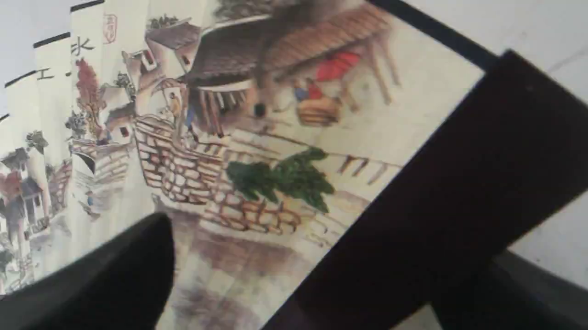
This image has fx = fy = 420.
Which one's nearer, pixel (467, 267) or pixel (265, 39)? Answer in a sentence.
Pixel (467, 267) and pixel (265, 39) differ in depth, and the closer of them is pixel (467, 267).
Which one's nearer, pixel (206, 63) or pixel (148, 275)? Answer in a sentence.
Pixel (206, 63) and pixel (148, 275) differ in depth, and the closer of them is pixel (148, 275).
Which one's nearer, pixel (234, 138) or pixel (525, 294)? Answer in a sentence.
Pixel (234, 138) and pixel (525, 294) differ in depth, and the closer of them is pixel (525, 294).
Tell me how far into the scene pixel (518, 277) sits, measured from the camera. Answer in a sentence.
The picture puts pixel (518, 277) at a depth of 7.9 centimetres.
